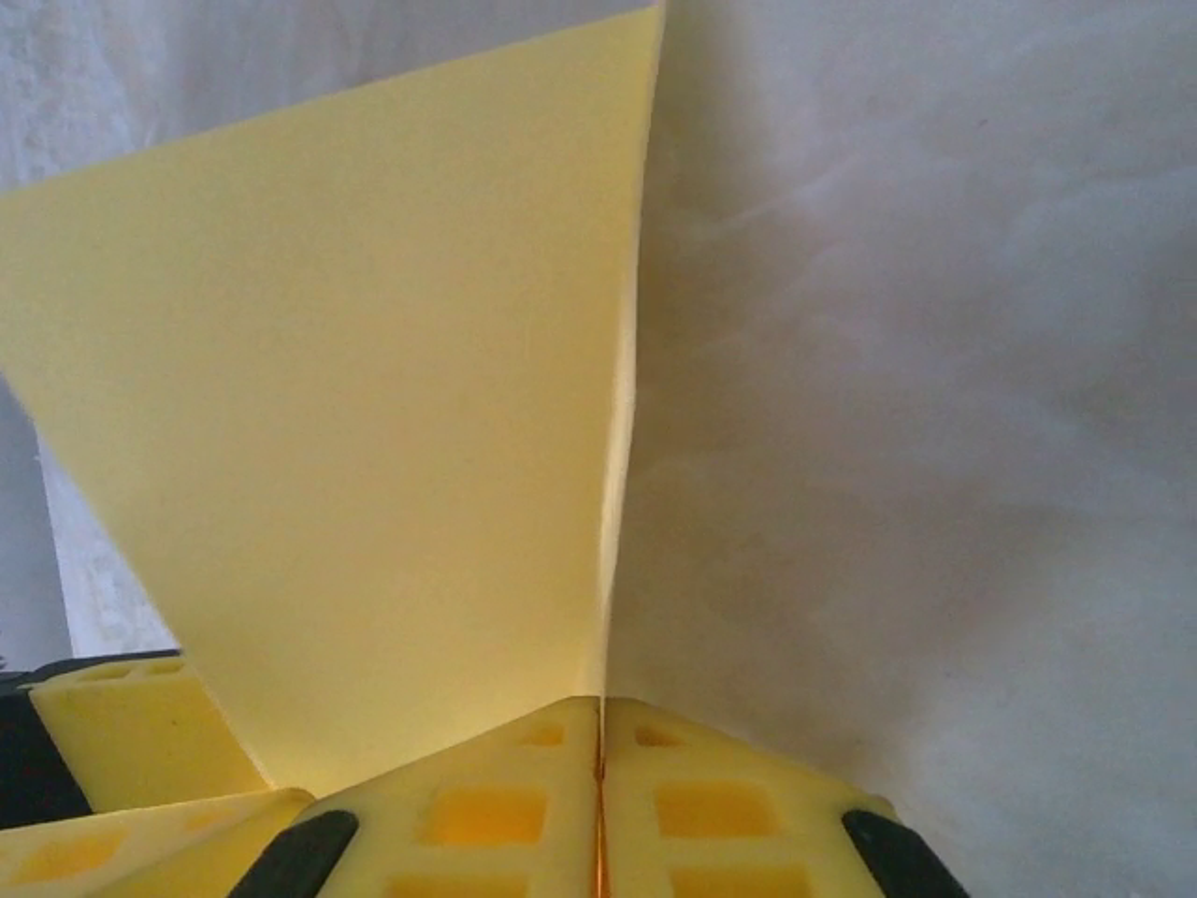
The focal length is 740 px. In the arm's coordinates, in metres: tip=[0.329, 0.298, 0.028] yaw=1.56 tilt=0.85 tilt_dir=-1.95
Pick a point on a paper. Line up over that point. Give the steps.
Paper: pixel (414, 599)
Where the gripper would land: (691, 688)
Offset right in the picture ~ -0.042 m
Offset up in the picture ~ 0.008 m
Picture right, in the arm's axes = (cos(yaw), sin(yaw)) = (cos(1.56), sin(1.56)) = (0.011, 1.000)
Picture up, in the arm's axes = (-sin(yaw), cos(yaw)) = (-1.000, 0.011)
Move = offset right * picture right + offset up * picture up = -0.042 * (0.011, 1.000) + 0.008 * (-1.000, 0.011) = (-0.008, -0.042) m
New position = tip + move = (0.329, 0.298) + (-0.008, -0.042) = (0.321, 0.256) m
Distance to move = sqrt((-0.008)**2 + (-0.042)**2) = 0.043 m
Lined up already (within 0.02 m)? 0.043 >= 0.02, so no
